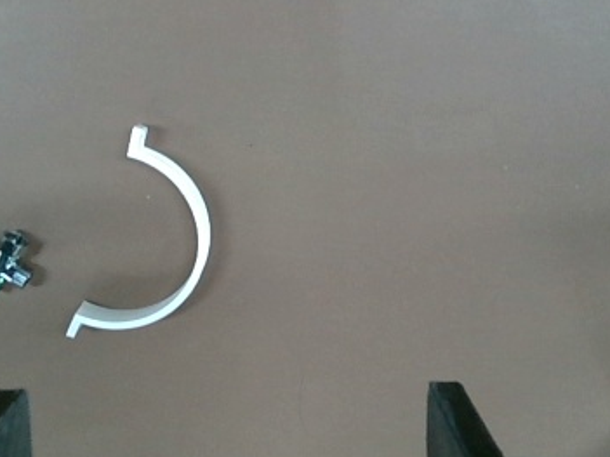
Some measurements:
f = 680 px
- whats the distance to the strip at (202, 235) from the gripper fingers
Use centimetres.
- Looks like 41.1 centimetres.
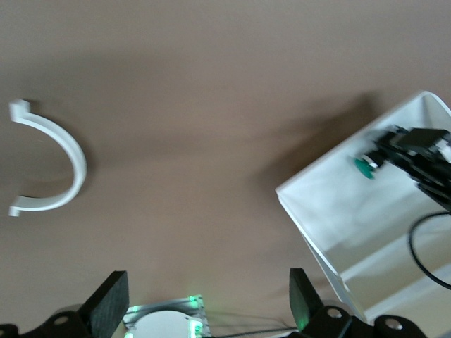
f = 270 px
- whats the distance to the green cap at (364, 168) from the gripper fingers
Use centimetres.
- Looks like 34.7 centimetres.
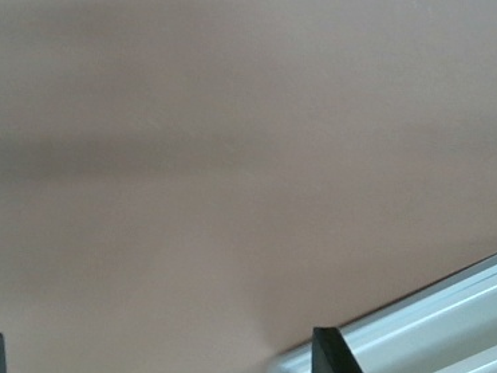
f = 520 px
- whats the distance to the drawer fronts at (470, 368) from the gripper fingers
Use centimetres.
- Looks like 31.8 centimetres.
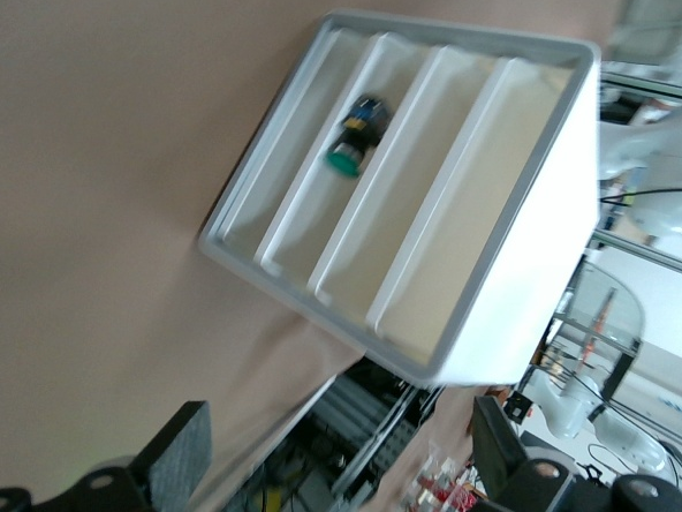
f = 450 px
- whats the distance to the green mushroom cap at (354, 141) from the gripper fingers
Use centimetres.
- Looks like 31.3 centimetres.
